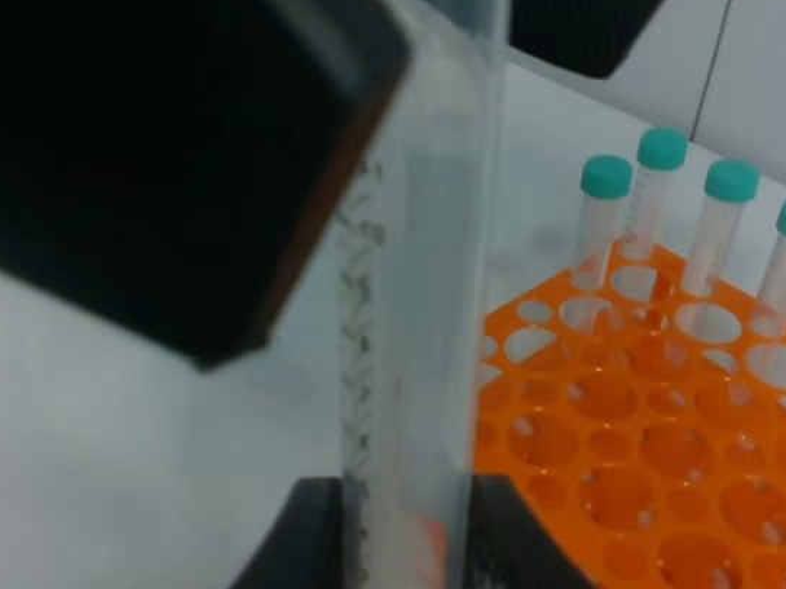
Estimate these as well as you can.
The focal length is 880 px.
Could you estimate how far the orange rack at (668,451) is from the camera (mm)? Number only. 365
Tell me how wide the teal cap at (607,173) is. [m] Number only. 0.021
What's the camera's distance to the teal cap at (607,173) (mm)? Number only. 386
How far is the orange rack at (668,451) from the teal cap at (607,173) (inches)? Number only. 4.8
